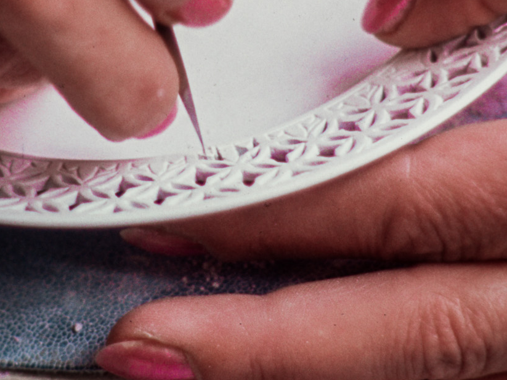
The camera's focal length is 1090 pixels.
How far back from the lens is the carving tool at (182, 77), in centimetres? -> approximately 16.5 cm
